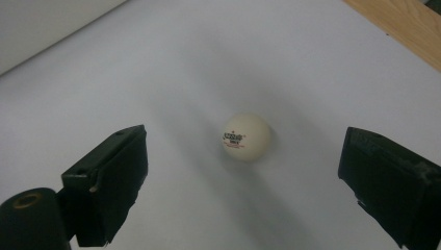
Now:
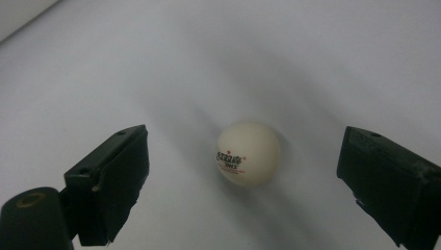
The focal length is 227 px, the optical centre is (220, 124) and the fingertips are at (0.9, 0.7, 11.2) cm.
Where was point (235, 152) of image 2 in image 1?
[238, 132]
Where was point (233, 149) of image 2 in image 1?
[236, 129]
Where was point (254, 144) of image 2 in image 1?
[251, 128]
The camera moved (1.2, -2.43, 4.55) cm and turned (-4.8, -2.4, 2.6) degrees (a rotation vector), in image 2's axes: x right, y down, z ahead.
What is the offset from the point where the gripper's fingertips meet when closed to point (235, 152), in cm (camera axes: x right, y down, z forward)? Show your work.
In image 1: (238, 132)
Lens distortion: small
Without the rotation = (238, 132) rotated by (4.8, 2.4, -2.6) degrees = (248, 112)
Parallax in y = 112 - 152 = -40 px
Pixels from centre = 112 - 124 = -12 px
Depth = (focal length * move down - pixels from centre * move ahead) / parallax = (227 * (-2.43) - (-12) * 4.55) / (-40) = (-551.61 - (-54.6)) / (-40) = -497.01 / (-40) = 12.4 cm
Right of the camera = (x - centre x) * depth / focal length = (235 - 220) * 12.4 / 227 = 0.8 cm
Down from the camera = (y - centre y) * depth / focal length = (152 - 124) * 12.4 / 227 = 1.5 cm
Offset = (right, down, depth) - fingertips = (0.8, 1.5, 12.4) - (0.9, 0.7, 11.2) = (-0.1, 0.8, 1.2) cm
Would the fingertips close on that exact spot? maybe
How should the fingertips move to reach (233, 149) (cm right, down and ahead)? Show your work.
In image 1: (236, 129)
Lens distortion: small
Without the rotation = (236, 129) rotated by (4.8, 2.4, -2.6) degrees = (245, 109)
Parallax in y = 109 - 149 = -40 px
Pixels from centre = 109 - 124 = -15 px
Depth = (focal length * move down - pixels from centre * move ahead) / parallax = (227 * (-2.43) - (-15) * 4.55) / (-40) = (-551.61 - (-68.25)) / (-40) = -483.36 / (-40) = 12.1 cm
Right of the camera = (x - centre x) * depth / focal length = (233 - 220) * 12.1 / 227 = 0.7 cm
Down from the camera = (y - centre y) * depth / focal length = (149 - 124) * 12.1 / 227 = 1.3 cm
Offset = (right, down, depth) - fingertips = (0.7, 1.3, 12.1) - (0.9, 0.7, 11.2) = (-0.2, 0.6, 0.9) cm
Would the fingertips close on that exact spot? maybe
